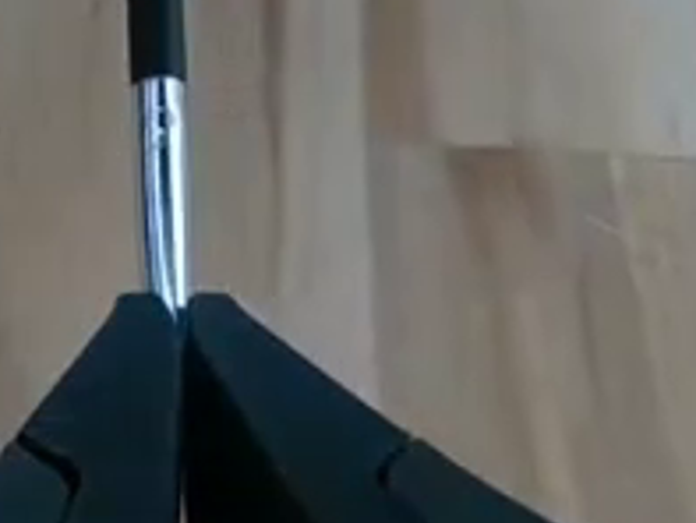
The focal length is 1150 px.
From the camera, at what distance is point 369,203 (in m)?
0.140

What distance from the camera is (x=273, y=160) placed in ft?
0.459

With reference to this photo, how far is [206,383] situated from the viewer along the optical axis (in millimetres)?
89

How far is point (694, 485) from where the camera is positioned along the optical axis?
0.132 metres

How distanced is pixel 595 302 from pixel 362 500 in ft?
0.241

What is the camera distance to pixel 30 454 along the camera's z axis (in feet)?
0.233

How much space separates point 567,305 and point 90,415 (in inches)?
2.89

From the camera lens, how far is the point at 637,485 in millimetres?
131

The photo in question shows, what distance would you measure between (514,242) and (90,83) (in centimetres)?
5.4

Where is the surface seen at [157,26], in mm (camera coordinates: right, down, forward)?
(-21, -26, 123)

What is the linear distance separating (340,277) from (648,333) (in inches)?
1.33

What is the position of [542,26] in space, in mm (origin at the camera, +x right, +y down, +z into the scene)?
(24, -30, 155)

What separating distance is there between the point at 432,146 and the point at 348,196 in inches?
0.51

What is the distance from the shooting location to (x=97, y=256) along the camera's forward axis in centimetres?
13.1

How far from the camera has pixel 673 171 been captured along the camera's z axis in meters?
0.148

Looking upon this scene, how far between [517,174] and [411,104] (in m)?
0.015

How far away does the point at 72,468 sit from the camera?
0.070m

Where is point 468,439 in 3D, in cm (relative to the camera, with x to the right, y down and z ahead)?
(1.2, 1.9, 13.0)
